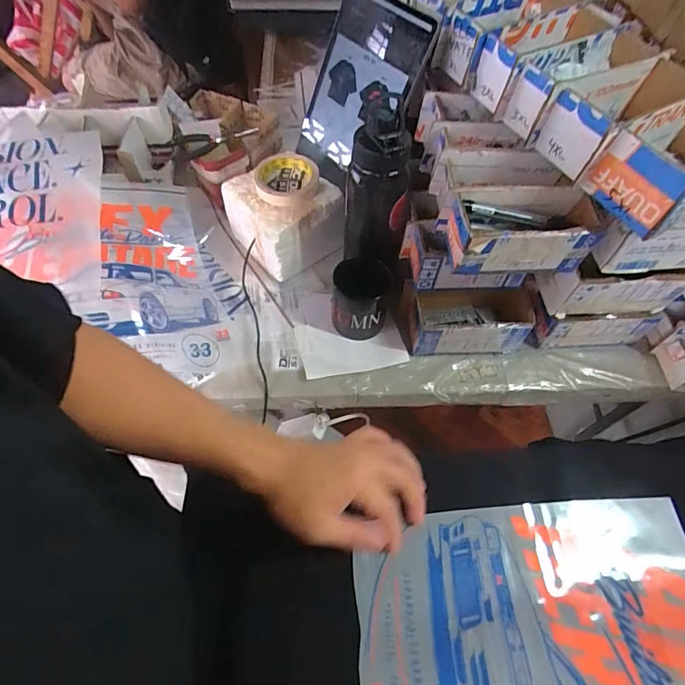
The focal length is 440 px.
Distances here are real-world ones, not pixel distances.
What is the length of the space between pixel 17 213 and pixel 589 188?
70.0 cm

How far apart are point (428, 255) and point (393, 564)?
346mm

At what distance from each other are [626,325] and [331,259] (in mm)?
452

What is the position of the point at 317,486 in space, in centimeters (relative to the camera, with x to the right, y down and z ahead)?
(-2.0, 11.6, 36.0)

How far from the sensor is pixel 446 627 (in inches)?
14.47

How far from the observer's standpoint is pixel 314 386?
24.22 inches

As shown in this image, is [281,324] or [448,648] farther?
[281,324]

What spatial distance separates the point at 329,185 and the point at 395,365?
29.0cm

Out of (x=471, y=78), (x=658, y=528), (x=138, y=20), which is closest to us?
(x=658, y=528)

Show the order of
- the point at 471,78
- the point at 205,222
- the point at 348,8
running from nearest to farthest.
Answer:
the point at 471,78, the point at 348,8, the point at 205,222

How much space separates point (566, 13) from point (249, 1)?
89.6 centimetres

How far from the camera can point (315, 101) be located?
2.290 ft

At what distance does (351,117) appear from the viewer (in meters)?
0.649

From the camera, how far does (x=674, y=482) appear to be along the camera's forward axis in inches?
20.33

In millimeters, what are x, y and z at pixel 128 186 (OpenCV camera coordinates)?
(-338, -245, 700)

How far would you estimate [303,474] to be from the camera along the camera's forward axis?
1.184ft

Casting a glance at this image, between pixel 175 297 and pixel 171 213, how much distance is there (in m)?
0.171

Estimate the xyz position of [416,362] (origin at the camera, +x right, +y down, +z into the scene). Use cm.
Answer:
(10.8, 2.9, 64.4)

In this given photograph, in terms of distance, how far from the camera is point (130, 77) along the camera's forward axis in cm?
144.2

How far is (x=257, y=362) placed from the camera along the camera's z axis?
63.3 centimetres

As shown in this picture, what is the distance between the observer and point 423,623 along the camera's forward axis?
36.8 cm

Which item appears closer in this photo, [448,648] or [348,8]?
[448,648]

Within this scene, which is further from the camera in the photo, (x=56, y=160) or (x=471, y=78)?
(x=56, y=160)
